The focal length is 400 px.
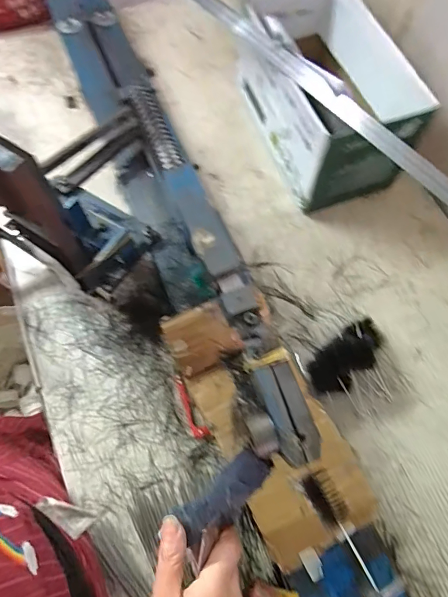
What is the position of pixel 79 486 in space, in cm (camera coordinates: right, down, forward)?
(-16.1, 20.9, 42.8)

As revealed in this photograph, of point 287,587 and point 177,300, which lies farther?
point 177,300

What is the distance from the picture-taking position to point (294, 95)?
0.50 m

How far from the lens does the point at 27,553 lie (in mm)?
277

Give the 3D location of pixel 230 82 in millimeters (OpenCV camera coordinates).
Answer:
(9, -355, 682)

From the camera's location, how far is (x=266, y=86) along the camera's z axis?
568 mm

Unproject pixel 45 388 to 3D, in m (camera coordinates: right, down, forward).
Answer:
(-0.216, 0.110, 0.473)

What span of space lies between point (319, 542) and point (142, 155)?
51.9 cm

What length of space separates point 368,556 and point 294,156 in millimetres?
478

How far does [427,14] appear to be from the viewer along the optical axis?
1.768ft

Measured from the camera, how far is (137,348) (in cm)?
49.7

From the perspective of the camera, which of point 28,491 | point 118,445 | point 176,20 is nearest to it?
point 28,491

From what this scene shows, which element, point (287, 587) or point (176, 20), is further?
point (176, 20)

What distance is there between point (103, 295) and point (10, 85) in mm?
492

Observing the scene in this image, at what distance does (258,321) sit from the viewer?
352 millimetres

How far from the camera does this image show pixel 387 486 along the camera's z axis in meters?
0.43

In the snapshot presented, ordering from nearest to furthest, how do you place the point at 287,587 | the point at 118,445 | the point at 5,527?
the point at 5,527, the point at 287,587, the point at 118,445

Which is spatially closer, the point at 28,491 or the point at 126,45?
the point at 28,491

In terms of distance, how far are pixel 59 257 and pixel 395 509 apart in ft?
1.45

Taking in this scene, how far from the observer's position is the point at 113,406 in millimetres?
465

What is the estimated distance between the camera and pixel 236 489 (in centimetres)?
31.5

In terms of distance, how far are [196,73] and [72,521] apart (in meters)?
0.70

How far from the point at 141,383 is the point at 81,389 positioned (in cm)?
7.2
